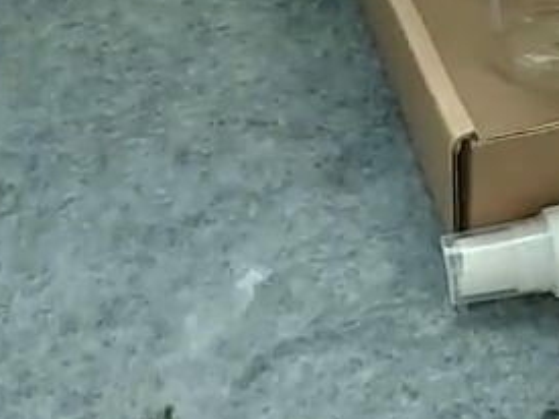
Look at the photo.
Relative to the surface at [460, 330], the surface at [47, 214] is further back by 0.05 m.
The surface at [446, 350] sits 0.23 m from the camera.
Going straight from the surface at [291, 369] to the surface at [446, 350] covers 0.04 m.
The vector from the surface at [460, 330] to the surface at [553, 354] has a length of 0.02 m.
The camera sees the surface at [143, 409] at a depth of 0.23 m.
Looking through the camera, the surface at [553, 354] is about 0.22 m away.
The surface at [47, 214] lies at a distance from the surface at [143, 409] of about 0.08 m.
